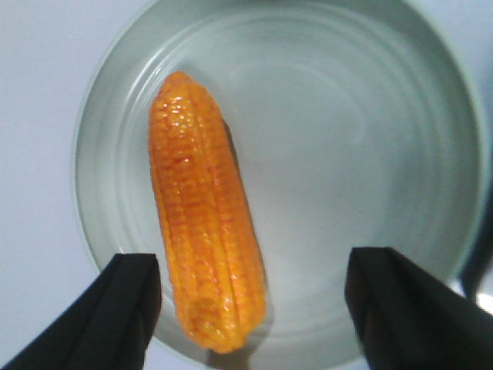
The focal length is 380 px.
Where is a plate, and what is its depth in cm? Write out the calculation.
Location: (347, 100)
Opposite edges: (74, 185), (486, 185)
Size in pixels = 486 − 74 = 412 px
Physical size ≈ 19.5 cm
Depth = focal length × physical size / size in pixels = 380 × 19.5 / 412 = 18.0 cm
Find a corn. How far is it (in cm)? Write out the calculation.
Location: (212, 253)
Opposite edges: (179, 72), (230, 351)
Size in pixels = √((230 − 179)² + (351 − 72)²) = 284 px
Physical size ≈ 13.1 cm
Depth = focal length × physical size / size in pixels = 380 × 13.1 / 284 = 17.5 cm
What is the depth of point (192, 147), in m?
0.171
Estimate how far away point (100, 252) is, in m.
0.209
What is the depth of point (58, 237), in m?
0.249
